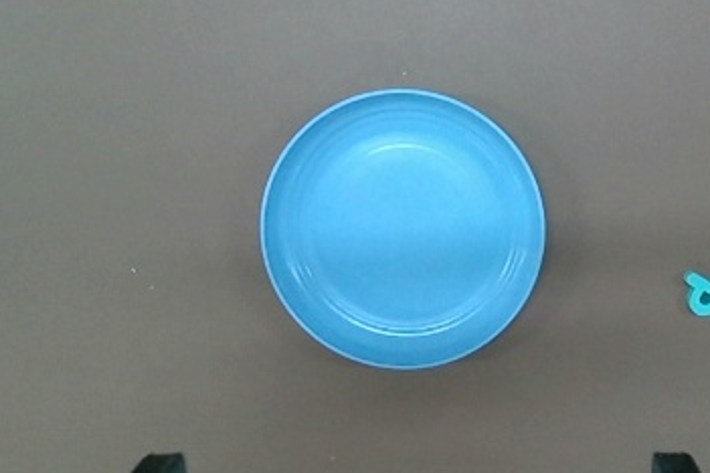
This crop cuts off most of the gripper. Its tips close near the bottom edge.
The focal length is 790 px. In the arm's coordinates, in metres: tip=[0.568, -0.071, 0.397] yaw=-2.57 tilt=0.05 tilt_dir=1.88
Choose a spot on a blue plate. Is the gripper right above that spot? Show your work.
Blue plate: at (405, 221)
Spot straight below the gripper: (465, 183)
Offset right in the picture ≈ -0.043 m
Offset up in the picture ≈ -0.027 m
Picture right, in the arm's axes = (cos(yaw), sin(yaw)) = (cos(-2.57), sin(-2.57)) = (-0.841, -0.541)
Picture up, in the arm's axes = (-sin(yaw), cos(yaw)) = (0.541, -0.841)
Move = offset right × picture right + offset up × picture up = -0.043 × (-0.841, -0.541) + (-0.027) × (0.541, -0.841) = (0.022, 0.046) m
Target = tip + move = (0.568, -0.071) + (0.022, 0.046) = (0.590, -0.025) m
Distance to move = √(0.022² + 0.046²) = 0.051 m
Lined up (within 0.02 m)? 0.051 ≥ 0.02, so no
